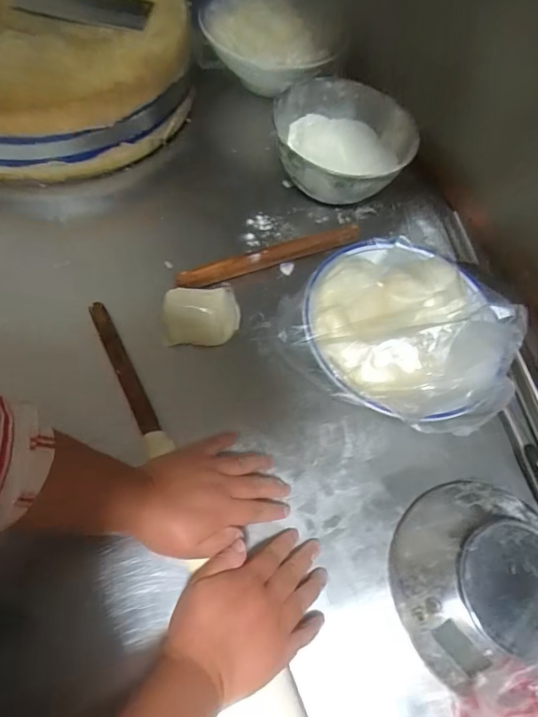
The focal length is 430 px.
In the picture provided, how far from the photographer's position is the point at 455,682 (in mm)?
377

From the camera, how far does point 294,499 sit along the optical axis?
17.92 inches

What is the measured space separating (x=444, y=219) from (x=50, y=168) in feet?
1.869

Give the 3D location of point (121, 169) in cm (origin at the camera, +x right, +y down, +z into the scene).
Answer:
(-21.7, -27.9, 63.2)

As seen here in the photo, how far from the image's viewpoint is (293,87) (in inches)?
24.53

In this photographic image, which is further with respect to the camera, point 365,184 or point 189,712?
point 365,184

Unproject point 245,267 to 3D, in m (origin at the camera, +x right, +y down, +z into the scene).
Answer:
(-0.031, -0.121, 0.563)

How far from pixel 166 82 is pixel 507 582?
719mm

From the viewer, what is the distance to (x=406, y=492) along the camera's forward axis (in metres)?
0.470

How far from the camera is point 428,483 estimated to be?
0.479 meters

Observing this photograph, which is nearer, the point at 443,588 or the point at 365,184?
the point at 443,588

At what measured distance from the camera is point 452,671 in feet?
1.244

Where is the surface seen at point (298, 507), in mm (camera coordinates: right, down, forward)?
(31, 157, 452)

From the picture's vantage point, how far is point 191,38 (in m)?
0.691

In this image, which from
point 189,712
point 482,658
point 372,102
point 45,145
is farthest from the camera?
point 372,102

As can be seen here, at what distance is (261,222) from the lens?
2.039 feet

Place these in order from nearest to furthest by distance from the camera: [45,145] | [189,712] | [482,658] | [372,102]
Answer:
[189,712] → [482,658] → [45,145] → [372,102]

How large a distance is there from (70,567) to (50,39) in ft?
2.313

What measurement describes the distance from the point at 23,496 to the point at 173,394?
0.251 metres

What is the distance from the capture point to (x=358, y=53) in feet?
2.156

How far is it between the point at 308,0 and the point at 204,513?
737 millimetres

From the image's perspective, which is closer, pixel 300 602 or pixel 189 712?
pixel 189 712

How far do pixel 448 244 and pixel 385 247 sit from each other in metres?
0.189
